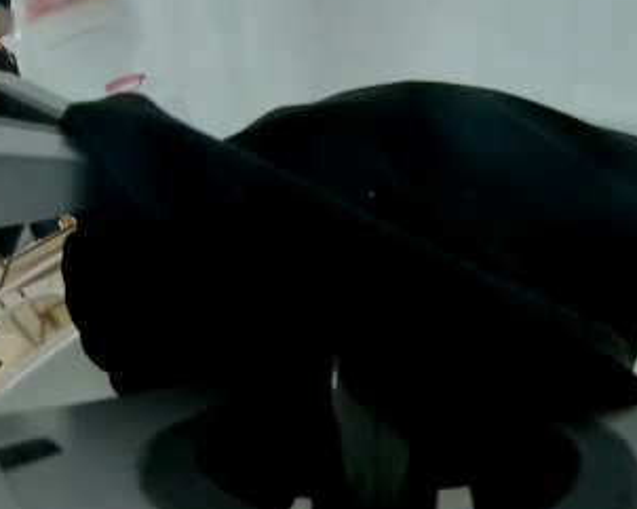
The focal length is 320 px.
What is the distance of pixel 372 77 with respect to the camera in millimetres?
329

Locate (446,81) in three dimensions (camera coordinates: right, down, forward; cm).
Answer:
(11.8, -16.3, 25.5)

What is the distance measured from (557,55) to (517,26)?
0.134 feet

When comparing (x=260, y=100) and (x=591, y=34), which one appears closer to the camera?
(x=591, y=34)

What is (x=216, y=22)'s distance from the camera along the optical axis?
1.876 ft

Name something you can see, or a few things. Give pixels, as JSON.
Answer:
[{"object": "bag", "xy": [395, 191]}]

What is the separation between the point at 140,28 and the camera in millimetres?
558

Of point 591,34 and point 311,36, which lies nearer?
point 591,34

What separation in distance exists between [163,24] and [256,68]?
37.2 cm

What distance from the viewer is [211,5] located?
0.553 m

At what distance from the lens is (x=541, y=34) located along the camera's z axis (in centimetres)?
16.5

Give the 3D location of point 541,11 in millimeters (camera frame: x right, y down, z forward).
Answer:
(160, -177, 154)

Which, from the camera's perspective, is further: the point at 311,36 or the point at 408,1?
the point at 311,36

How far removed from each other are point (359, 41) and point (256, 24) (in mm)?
262

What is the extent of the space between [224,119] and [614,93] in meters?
0.812

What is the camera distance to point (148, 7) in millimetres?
581

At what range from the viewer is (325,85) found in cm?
40.7

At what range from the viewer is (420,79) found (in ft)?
0.876
